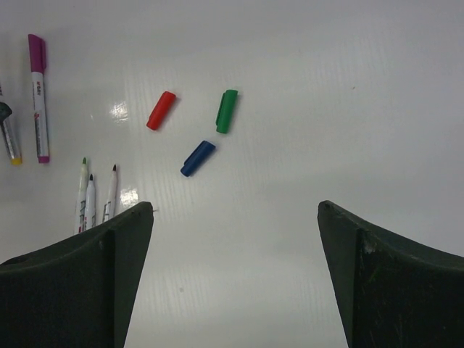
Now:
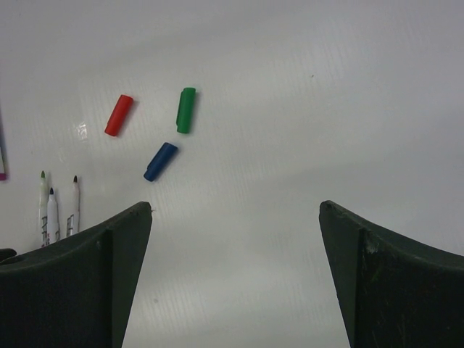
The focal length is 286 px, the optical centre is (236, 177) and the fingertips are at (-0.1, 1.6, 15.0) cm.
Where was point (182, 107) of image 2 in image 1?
[223, 108]
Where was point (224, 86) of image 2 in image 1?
[265, 91]
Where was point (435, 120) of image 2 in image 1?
out of view
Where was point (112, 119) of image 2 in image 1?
[153, 114]
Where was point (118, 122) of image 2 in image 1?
[159, 117]
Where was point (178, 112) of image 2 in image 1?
[219, 113]
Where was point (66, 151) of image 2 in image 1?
[107, 140]
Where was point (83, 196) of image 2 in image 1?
[121, 185]
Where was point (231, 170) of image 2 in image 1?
[265, 171]
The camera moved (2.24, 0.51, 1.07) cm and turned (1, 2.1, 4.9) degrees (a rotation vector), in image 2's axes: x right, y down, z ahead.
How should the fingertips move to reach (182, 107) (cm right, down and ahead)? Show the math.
In image 1: (223, 108)
Lens distortion: small
Corrected for the turn = (223, 108) rotated by (-1, -2.1, -4.9) degrees = (207, 115)
Parallax in x = 207 - 182 = 25 px
Pixels from centre = 207 - 236 = -29 px
Depth = (focal length · move right - pixels from centre · move ahead) / parallax = (286 · 2.24 - (-29) · 1.07) / 25 = (640.64 - (-31.03)) / 25 = 671.67 / 25 = 26.9 cm
Right of the camera = (x - centre x) · depth / focal length = (182 - 236) · 26.9 / 286 = -5.1 cm
Down from the camera = (y - centre y) · depth / focal length = (107 - 177) · 26.9 / 286 = -6.6 cm
From the fingertips = (right, down, depth) - fingertips = (-5.1, -6.6, 26.9) - (-0.1, 1.6, 15.0) = (-5.0, -8.2, 11.9) cm
Would closing now pinch that exact spot? no
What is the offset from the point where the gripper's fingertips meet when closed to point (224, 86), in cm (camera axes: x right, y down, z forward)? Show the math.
In image 1: (265, 91)
Lens distortion: small
Corrected for the turn = (265, 91) rotated by (-1, -2.1, -4.9) degrees = (247, 95)
Parallax in x = 247 - 224 = 23 px
Pixels from centre = 247 - 236 = 11 px
Depth = (focal length · move right - pixels from centre · move ahead) / parallax = (286 · 2.24 - 11 · 1.07) / 23 = (640.64 - 11.77) / 23 = 628.87 / 23 = 27.3 cm
Right of the camera = (x - centre x) · depth / focal length = (224 - 236) · 27.3 / 286 = -1.1 cm
Down from the camera = (y - centre y) · depth / focal length = (86 - 177) · 27.3 / 286 = -8.7 cm
From the fingertips = (right, down, depth) - fingertips = (-1.1, -8.7, 27.3) - (-0.1, 1.6, 15.0) = (-1.0, -10.3, 12.3) cm
Would closing now pinch that exact spot? no
